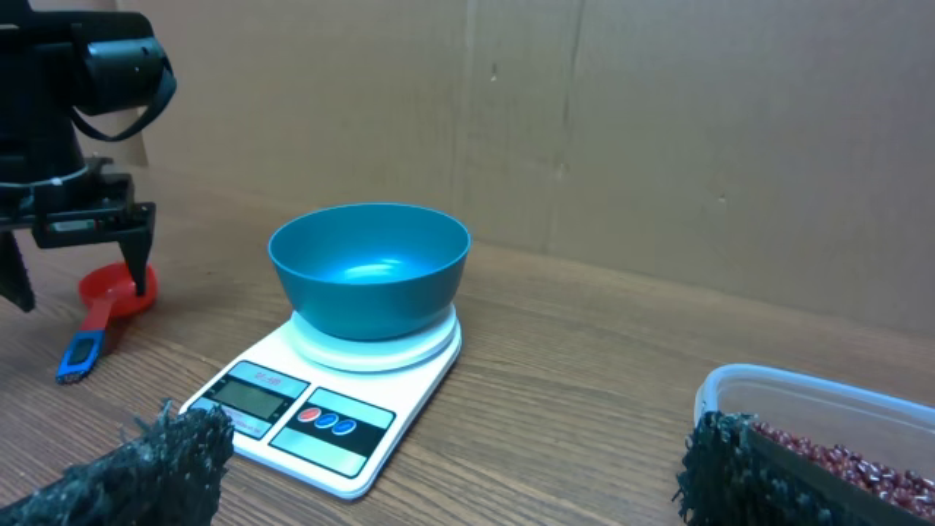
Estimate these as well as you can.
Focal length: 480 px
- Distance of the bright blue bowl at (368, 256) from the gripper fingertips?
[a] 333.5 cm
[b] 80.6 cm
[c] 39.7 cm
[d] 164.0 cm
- c
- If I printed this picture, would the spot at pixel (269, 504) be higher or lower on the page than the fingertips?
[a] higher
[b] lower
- b
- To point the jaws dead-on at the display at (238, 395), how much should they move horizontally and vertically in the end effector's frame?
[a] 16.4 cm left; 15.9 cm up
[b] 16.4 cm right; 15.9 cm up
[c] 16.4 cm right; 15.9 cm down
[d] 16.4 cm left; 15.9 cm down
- d
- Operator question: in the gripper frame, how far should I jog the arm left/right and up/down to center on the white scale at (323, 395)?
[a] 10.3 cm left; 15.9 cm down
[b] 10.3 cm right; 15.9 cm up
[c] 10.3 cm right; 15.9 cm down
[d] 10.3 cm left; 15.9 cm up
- a
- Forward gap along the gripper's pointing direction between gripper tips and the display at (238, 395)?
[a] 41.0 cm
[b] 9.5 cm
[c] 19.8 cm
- c
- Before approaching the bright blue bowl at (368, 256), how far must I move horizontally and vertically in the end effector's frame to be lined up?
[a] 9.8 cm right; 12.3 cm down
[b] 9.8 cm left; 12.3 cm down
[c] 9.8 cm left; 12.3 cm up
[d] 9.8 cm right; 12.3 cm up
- b
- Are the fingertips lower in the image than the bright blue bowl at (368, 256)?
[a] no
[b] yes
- b
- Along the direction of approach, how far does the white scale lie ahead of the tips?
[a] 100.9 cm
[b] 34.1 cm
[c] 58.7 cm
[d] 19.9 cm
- d
